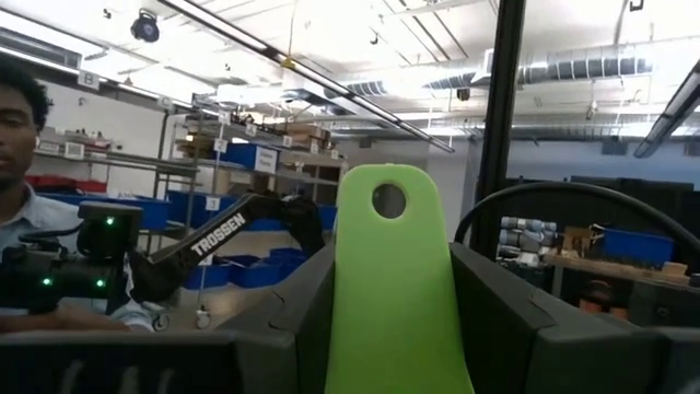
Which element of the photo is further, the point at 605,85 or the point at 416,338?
the point at 605,85

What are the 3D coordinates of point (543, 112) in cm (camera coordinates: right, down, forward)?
(231.4, -105.5, 424.5)

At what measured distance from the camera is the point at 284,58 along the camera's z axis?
3699mm

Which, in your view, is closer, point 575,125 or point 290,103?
point 575,125

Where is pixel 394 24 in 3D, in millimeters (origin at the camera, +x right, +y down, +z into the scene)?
(415, -1686, 3397)

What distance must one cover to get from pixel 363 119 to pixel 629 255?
12.388 feet

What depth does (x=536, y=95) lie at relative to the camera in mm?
4079

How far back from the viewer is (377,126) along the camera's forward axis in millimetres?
5322

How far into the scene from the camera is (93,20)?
3.508m

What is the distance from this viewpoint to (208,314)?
2.966 metres

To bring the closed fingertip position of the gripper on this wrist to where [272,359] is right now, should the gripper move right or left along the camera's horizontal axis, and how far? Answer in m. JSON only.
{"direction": "left", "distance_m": 0.021}

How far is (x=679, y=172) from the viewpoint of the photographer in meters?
3.868

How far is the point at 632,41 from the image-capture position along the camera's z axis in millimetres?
3054

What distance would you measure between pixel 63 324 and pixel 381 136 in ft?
17.236

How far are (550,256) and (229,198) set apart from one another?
2448 mm

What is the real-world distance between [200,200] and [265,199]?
89.67 inches

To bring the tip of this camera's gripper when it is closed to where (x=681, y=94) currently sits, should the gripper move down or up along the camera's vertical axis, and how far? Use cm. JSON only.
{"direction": "up", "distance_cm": 78.7}

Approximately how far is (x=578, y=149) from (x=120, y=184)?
5250 millimetres

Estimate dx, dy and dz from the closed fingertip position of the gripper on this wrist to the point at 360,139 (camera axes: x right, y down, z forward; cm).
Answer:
(13.0, -94.2, 534.6)

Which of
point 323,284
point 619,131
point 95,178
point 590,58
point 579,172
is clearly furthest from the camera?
point 579,172

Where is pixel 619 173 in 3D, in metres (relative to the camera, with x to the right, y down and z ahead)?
(3.183, -0.311, 4.158)

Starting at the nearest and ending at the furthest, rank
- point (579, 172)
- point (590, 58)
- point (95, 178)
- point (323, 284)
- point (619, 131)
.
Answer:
1. point (323, 284)
2. point (590, 58)
3. point (95, 178)
4. point (619, 131)
5. point (579, 172)

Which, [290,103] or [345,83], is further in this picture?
[290,103]

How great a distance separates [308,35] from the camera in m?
3.648

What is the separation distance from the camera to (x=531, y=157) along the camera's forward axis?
465.7cm

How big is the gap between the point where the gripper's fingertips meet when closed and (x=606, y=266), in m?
2.587
